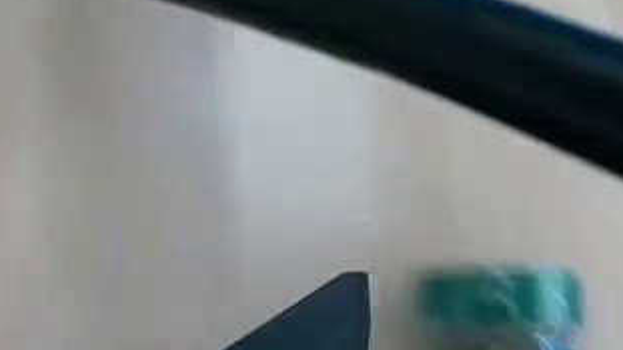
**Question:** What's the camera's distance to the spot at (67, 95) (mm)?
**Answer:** 245 mm.

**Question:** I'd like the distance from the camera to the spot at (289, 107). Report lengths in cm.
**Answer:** 19.7 cm.

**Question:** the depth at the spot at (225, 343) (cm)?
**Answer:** 22.4 cm.

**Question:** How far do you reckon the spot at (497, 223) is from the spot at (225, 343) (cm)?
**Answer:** 10.0 cm.

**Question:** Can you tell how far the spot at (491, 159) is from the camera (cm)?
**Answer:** 19.2 cm.

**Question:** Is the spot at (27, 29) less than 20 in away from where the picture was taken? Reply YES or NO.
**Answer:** YES.

